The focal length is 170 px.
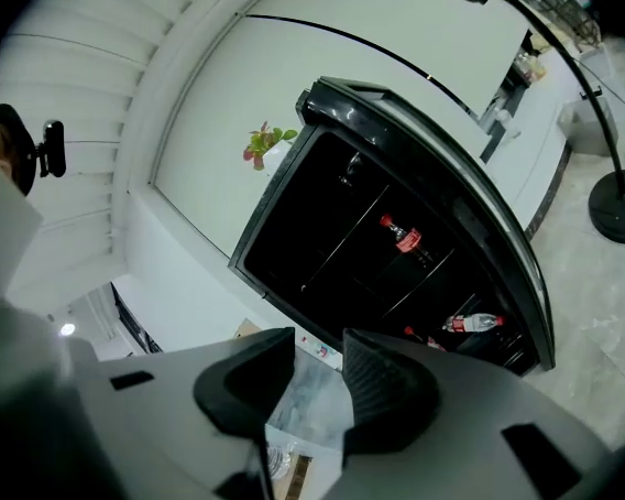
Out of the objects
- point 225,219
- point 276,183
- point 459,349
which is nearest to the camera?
point 276,183

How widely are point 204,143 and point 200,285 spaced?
106.9cm

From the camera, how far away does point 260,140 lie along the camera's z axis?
31.7 cm

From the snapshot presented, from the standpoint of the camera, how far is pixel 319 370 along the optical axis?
3.134 feet

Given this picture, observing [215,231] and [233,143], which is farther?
[215,231]

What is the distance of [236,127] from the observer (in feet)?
2.97

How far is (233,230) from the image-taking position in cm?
114.6

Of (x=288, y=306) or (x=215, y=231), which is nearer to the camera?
(x=288, y=306)

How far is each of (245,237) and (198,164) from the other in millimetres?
1221

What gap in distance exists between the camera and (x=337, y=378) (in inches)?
37.84

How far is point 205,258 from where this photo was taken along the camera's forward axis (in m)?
1.12

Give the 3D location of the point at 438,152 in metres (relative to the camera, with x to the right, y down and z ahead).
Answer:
(0.157, -0.123, 0.158)

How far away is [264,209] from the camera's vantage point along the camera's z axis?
0.998 feet

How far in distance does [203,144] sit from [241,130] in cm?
37.9

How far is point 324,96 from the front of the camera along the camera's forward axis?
0.18 metres

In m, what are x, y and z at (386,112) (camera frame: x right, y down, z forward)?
(0.091, -0.171, 0.160)

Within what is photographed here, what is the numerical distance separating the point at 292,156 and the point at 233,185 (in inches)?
37.86

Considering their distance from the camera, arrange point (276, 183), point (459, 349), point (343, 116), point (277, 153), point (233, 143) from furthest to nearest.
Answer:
point (233, 143)
point (459, 349)
point (277, 153)
point (276, 183)
point (343, 116)

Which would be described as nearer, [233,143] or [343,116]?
[343,116]

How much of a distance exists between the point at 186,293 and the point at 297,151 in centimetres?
148.0

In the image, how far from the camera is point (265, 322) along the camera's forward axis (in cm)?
103.9

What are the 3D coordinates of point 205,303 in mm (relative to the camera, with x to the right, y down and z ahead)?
(-845, 418, 1146)

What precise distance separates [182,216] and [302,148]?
1542 millimetres
